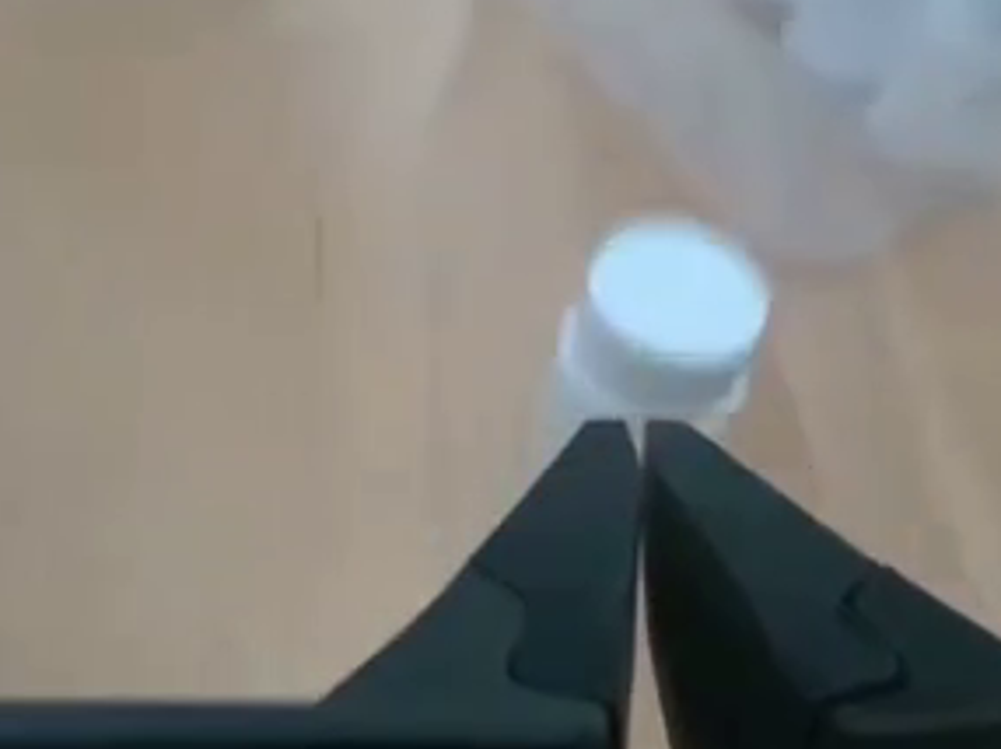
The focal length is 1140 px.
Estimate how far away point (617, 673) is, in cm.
6.5
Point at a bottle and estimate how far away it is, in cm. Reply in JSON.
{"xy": [663, 327], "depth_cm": 21.3}
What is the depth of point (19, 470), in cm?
25.0
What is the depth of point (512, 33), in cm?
37.3
